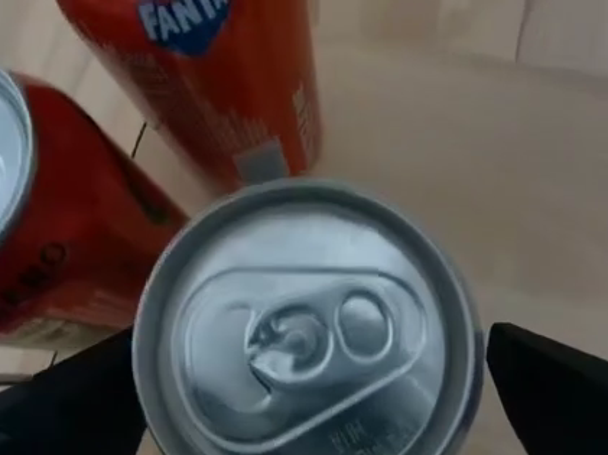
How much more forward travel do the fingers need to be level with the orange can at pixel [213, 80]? Estimated 2.9 centimeters.
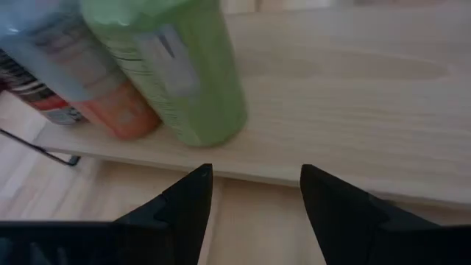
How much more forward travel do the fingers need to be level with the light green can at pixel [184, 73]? Estimated 3.2 centimeters.
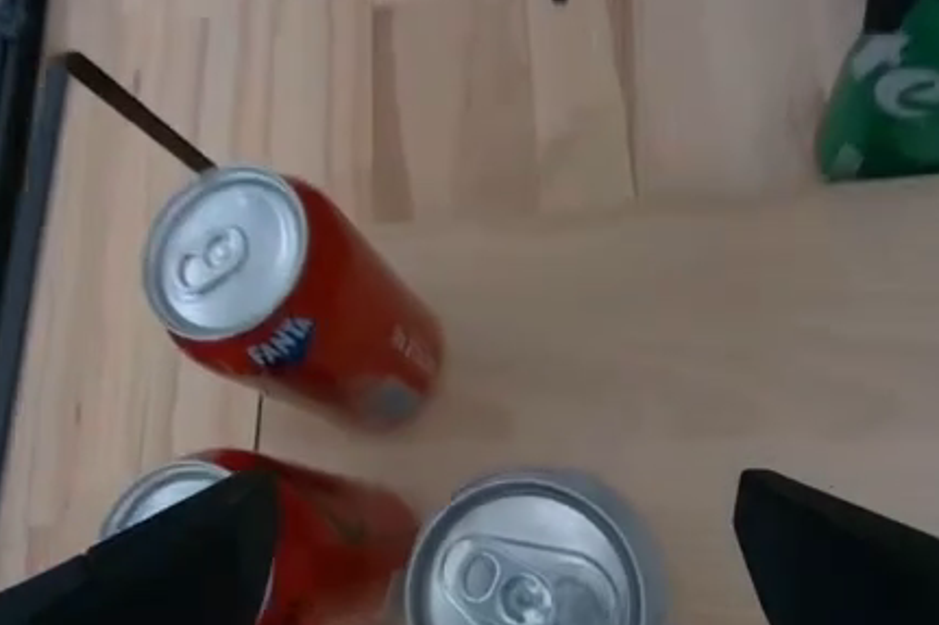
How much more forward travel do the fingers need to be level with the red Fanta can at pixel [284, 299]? Estimated 8.3 centimeters.
